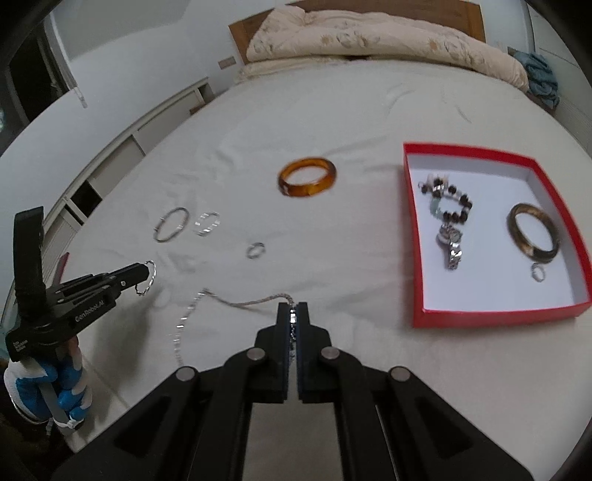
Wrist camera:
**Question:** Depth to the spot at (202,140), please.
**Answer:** 54.1 centimeters

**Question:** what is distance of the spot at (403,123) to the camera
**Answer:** 32.6 centimeters

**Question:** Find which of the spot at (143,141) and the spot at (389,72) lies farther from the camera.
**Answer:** the spot at (143,141)

